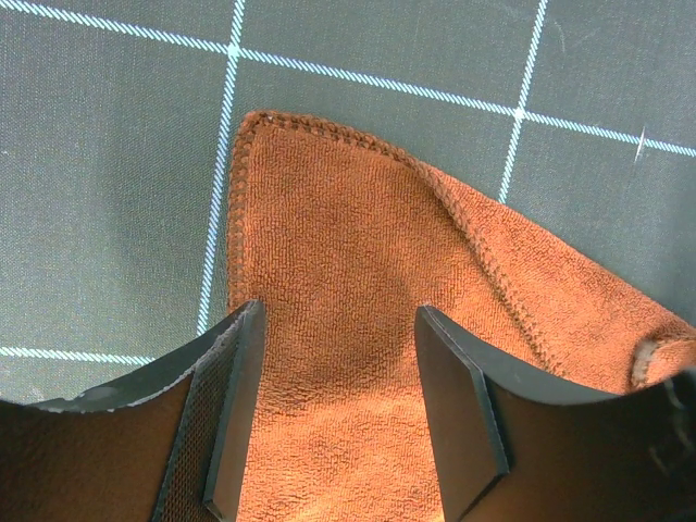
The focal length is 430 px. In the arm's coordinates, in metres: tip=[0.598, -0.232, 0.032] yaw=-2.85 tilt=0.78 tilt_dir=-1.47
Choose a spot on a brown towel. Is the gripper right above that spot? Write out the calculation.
Brown towel: at (351, 234)
Where the gripper would land: (335, 310)
Offset right in the image ~ 0.006 m
Offset up in the image ~ 0.028 m
Image right, in the arm's axes = (cos(yaw), sin(yaw)) = (cos(-2.85), sin(-2.85)) = (-0.958, -0.287)
Image up, in the arm's axes = (-sin(yaw), cos(yaw)) = (0.287, -0.958)
Move = offset right * image right + offset up * image up = 0.006 * (-0.958, -0.287) + 0.028 * (0.287, -0.958) = (0.002, -0.029) m
New position = tip + move = (0.598, -0.232) + (0.002, -0.029) = (0.600, -0.261) m
Length of the move = sqrt(0.002**2 + (-0.029)**2) = 0.029 m
Lined up (within 0.02 m)? 0.029 >= 0.02, so no
